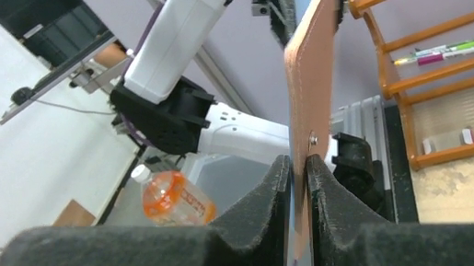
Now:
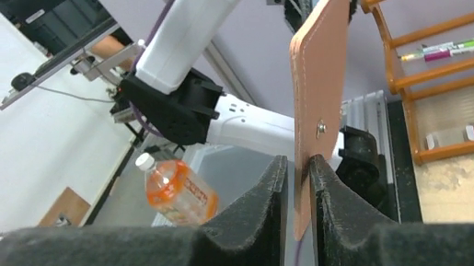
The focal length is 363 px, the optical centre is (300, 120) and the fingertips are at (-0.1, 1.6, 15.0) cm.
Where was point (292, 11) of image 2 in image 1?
[277, 22]
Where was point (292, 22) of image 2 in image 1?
[278, 33]
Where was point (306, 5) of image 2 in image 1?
[290, 15]
